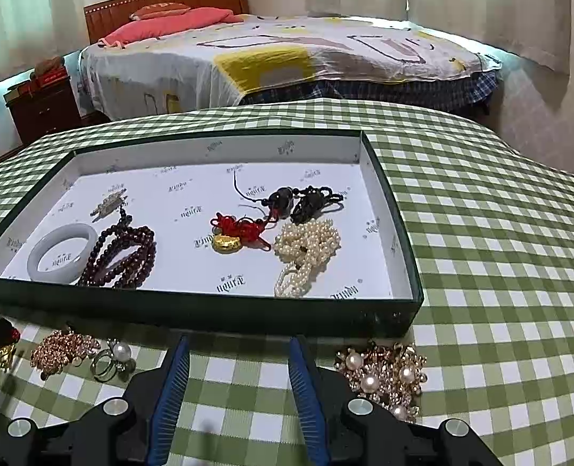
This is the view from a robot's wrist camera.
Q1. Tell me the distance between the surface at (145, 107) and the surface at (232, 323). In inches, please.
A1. Approximately 37.7 in.

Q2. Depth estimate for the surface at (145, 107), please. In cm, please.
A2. Approximately 91.4 cm.

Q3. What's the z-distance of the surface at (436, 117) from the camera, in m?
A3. Approximately 0.505 m.

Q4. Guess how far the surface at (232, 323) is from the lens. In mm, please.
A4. Approximately 172 mm.

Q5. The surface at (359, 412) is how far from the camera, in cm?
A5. Approximately 7.3 cm.

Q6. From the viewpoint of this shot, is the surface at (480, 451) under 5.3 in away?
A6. Yes.

